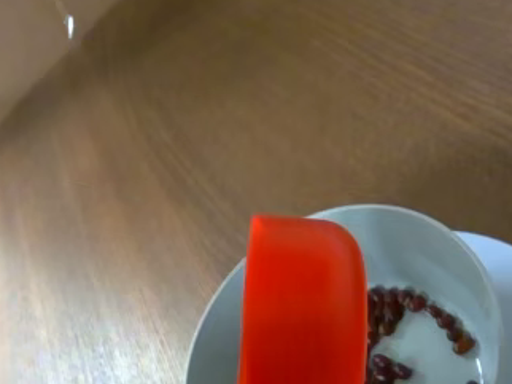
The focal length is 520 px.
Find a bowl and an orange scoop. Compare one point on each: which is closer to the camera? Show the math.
Bowl: at (417, 257), depth: about 20.0 cm
Orange scoop: at (304, 286), depth: about 11.0 cm
Compare the depths: 11.0 < 20.0
Closer to the camera: orange scoop
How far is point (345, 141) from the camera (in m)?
0.35
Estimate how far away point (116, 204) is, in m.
0.49
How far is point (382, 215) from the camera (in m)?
0.20
